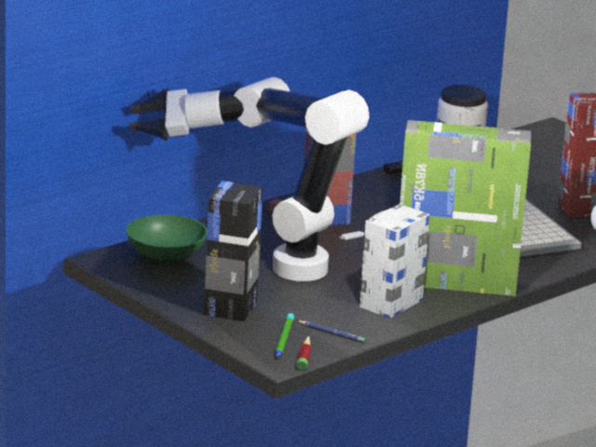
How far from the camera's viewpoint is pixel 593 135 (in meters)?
3.929

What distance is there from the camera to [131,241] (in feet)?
12.164

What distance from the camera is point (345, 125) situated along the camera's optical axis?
11.604 feet

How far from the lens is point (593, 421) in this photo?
16.878 feet

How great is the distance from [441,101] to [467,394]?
3.055 feet

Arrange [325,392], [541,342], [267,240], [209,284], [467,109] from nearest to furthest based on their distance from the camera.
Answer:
[209,284] → [267,240] → [467,109] → [325,392] → [541,342]

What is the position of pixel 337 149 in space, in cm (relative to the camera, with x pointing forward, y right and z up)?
(358.0, 6.3, 11.7)

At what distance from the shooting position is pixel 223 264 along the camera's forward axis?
3.506 m

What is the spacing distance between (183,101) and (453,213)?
0.523m

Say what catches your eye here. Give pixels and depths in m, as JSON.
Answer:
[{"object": "pencil", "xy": [332, 331], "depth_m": 3.509}, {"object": "box", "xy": [468, 202], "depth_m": 3.617}]

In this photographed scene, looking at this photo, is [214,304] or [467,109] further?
[467,109]

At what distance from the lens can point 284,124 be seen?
4.176 m

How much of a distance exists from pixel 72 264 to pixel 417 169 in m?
0.589

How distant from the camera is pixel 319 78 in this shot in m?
4.197

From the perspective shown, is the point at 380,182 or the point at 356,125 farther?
the point at 380,182

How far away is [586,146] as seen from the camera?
154.92 inches

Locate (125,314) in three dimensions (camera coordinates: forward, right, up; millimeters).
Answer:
(4068, -310, -163)

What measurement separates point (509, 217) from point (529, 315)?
2048mm
